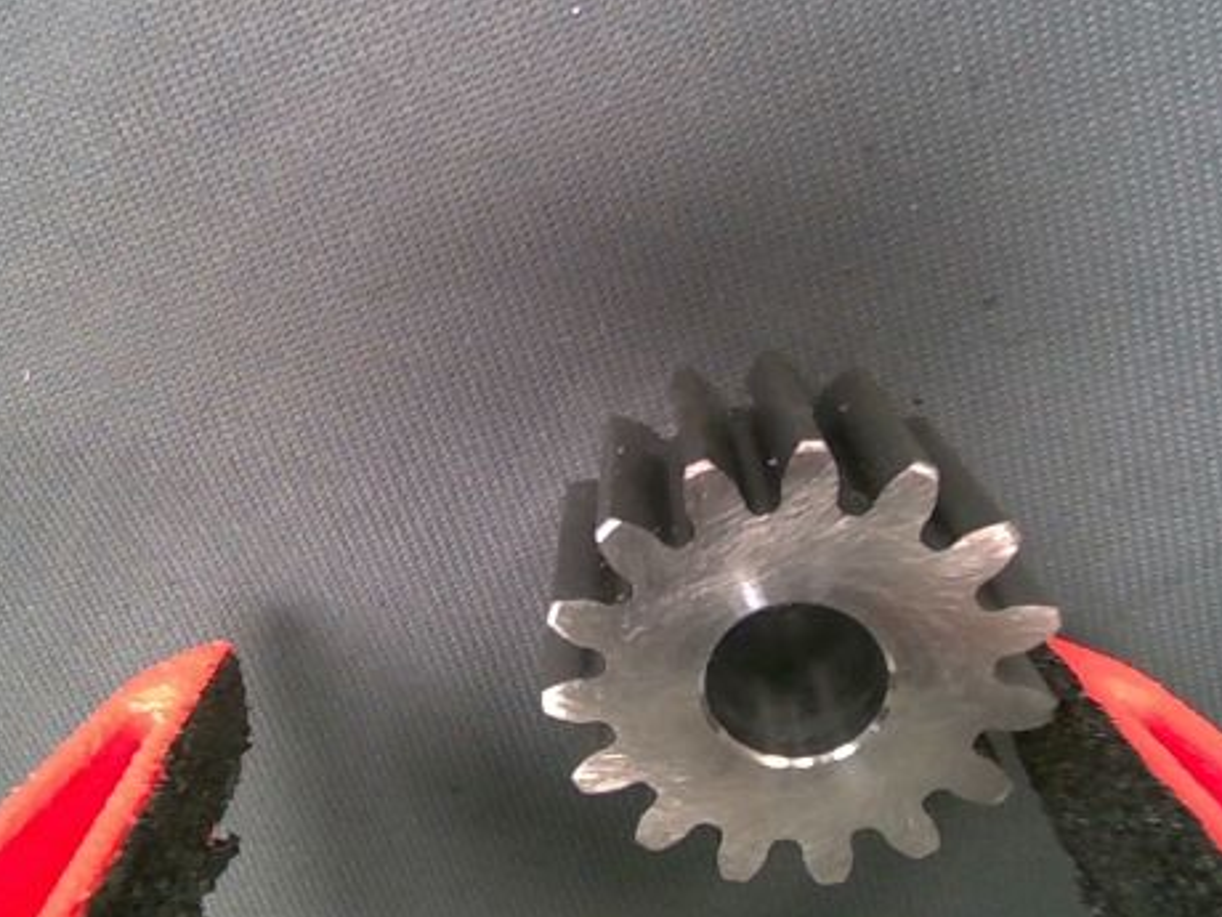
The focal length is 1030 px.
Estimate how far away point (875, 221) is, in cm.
9.5
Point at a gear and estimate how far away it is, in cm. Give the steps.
Pixel: (806, 673)
Edges: (603, 460), (930, 794)
Span in pixels = √((930 − 603)² + (794 − 460)²) = 467 px
Physical span ≈ 3.9 cm
Distance from the camera = focal length × physical span / span in pixels = 1030 × 3.9 / 467 = 8.6 cm
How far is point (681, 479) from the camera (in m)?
0.082
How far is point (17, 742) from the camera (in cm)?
12.2
